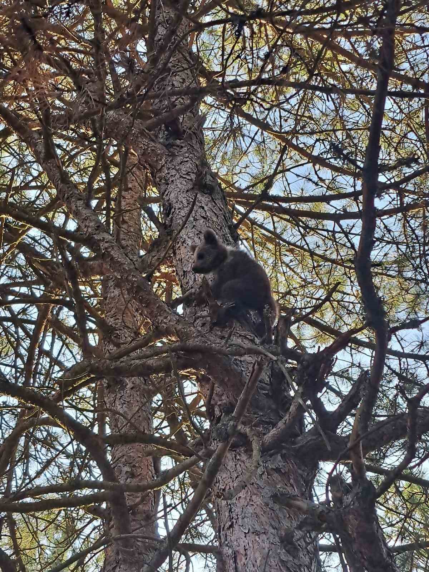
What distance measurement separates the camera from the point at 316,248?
14.7 ft

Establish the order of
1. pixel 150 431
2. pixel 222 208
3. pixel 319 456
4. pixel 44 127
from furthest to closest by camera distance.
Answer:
pixel 150 431, pixel 222 208, pixel 44 127, pixel 319 456

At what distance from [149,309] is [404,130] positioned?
2170mm

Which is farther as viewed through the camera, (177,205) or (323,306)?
(323,306)

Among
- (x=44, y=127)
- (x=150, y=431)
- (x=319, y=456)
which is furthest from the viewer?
(x=150, y=431)

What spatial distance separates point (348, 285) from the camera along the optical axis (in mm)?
4398

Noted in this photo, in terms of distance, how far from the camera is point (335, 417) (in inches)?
81.7

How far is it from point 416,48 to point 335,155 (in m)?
0.58

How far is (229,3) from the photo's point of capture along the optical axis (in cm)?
368

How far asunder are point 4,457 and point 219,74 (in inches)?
94.4

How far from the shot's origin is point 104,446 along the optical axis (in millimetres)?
2824

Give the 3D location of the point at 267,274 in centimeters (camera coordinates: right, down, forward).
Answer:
(48, -11, 494)

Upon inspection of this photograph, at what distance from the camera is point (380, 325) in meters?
1.82

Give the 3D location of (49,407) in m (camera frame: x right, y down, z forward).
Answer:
(-0.73, 0.54, 2.47)

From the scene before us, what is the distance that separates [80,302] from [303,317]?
4.41 feet

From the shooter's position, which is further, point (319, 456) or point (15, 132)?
point (15, 132)

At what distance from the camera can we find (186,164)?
11.7ft

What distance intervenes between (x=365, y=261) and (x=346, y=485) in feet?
2.69

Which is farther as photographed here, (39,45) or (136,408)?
(136,408)

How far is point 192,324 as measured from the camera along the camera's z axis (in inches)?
104

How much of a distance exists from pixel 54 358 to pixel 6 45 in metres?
1.91

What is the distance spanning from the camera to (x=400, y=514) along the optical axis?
264cm

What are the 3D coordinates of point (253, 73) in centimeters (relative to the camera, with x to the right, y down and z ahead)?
(22, -122, 317)
